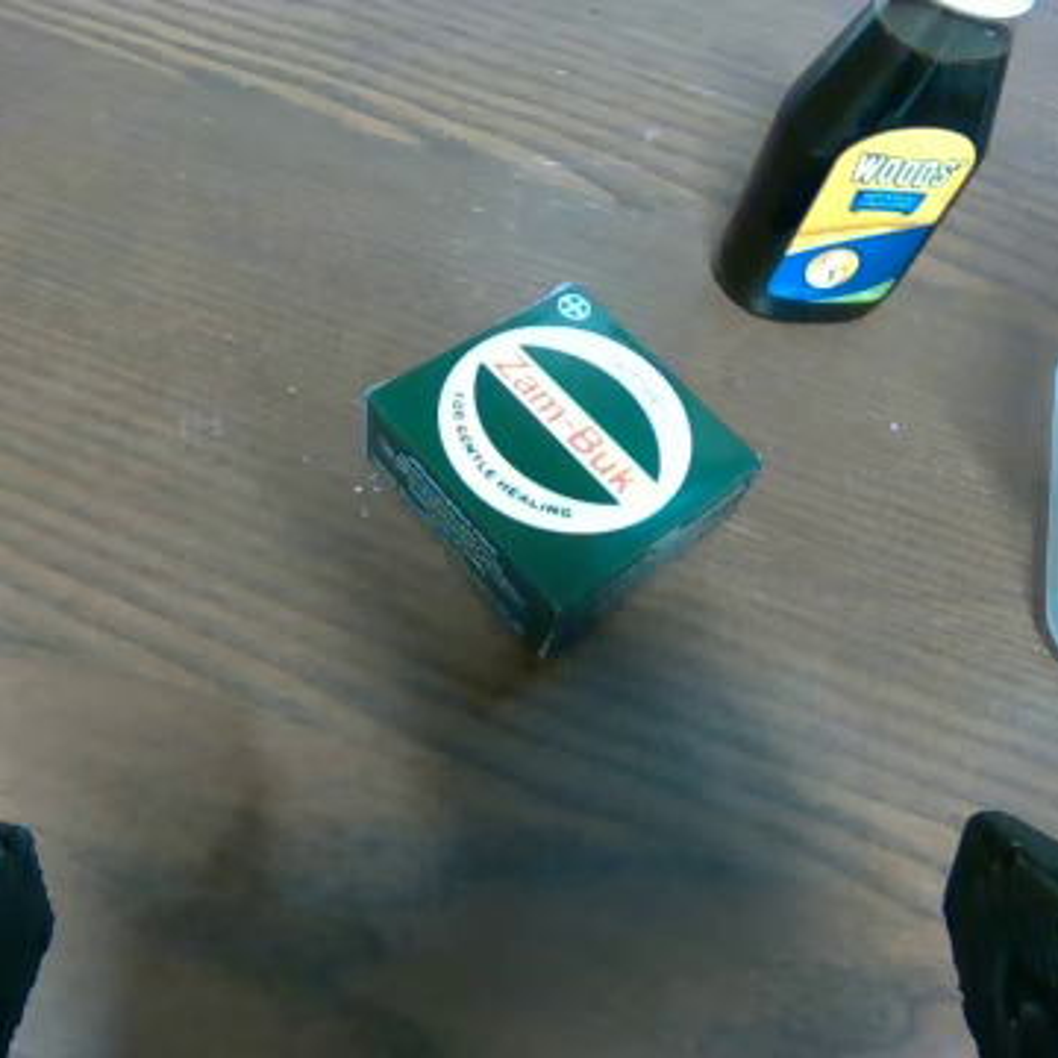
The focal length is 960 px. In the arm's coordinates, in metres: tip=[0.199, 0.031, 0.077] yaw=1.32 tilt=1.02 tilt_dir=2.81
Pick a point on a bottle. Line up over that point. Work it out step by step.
Bottle: pixel (874, 148)
Going straight down, the gripper lands at: (398, 983)
Error right in the image ≈ 0.097 m
Error up in the image ≈ 0.172 m
Image right, in the arm's axes = (cos(yaw), sin(yaw)) = (cos(1.32), sin(1.32)) = (0.248, 0.969)
Image up, in the arm's axes = (-sin(yaw), cos(yaw)) = (-0.969, 0.248)
Move = error right * image right + error up * image up = 0.097 * (0.248, 0.969) + 0.172 * (-0.969, 0.248) = (-0.143, 0.137) m
Goal = tip + move = (0.199, 0.031) + (-0.143, 0.137) = (0.056, 0.168) m
Length of the move = sqrt((-0.143)^2 + 0.137^2) = 0.198 m
Lined up to begin with (within 0.02 m)? 0.198 >= 0.02, so no
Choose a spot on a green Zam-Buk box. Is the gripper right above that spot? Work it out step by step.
Green Zam-Buk box: pixel (548, 445)
Going straight down, the gripper lands at: (398, 983)
Error right in the image ≈ 0.024 m
Error up in the image ≈ 0.103 m
Image right, in the arm's axes = (cos(yaw), sin(yaw)) = (cos(1.32), sin(1.32)) = (0.248, 0.969)
Image up, in the arm's axes = (-sin(yaw), cos(yaw)) = (-0.969, 0.248)
Move = error right * image right + error up * image up = 0.024 * (0.248, 0.969) + 0.103 * (-0.969, 0.248) = (-0.094, 0.049) m
Goal = tip + move = (0.199, 0.031) + (-0.094, 0.049) = (0.105, 0.080) m
Length of the move = sqrt((-0.094)^2 + 0.049^2) = 0.106 m
Lined up (within 0.02 m)? 0.106 >= 0.02, so no
